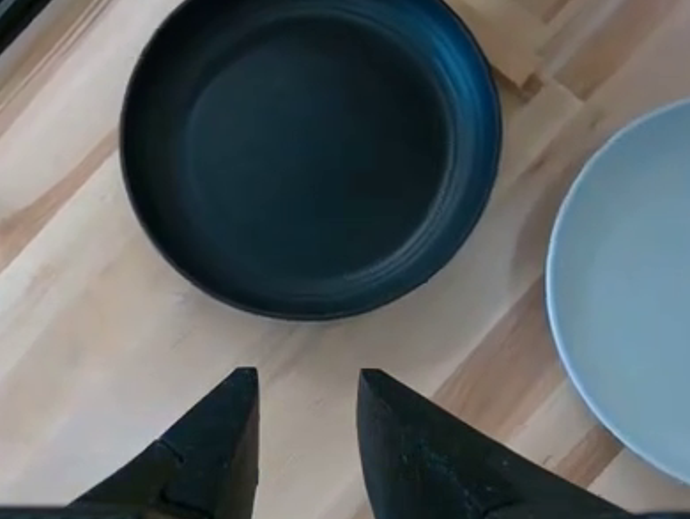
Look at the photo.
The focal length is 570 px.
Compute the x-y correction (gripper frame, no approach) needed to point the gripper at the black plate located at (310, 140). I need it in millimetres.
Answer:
right 15 mm, up 28 mm
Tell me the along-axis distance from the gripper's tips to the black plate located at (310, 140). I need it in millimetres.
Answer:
229 mm
